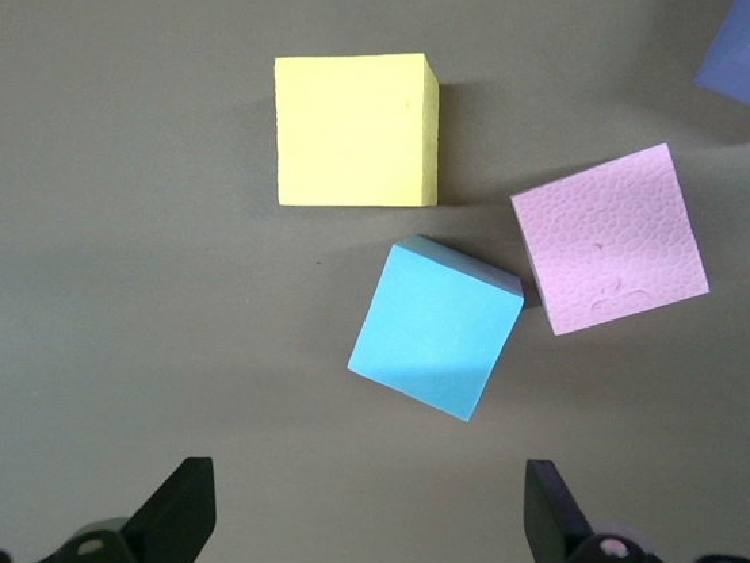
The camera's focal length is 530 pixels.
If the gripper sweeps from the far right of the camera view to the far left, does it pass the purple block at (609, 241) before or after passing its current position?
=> before
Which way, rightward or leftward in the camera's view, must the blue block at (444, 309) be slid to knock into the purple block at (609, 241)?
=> rightward
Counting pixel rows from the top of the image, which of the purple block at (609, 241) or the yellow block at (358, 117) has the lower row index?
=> the yellow block
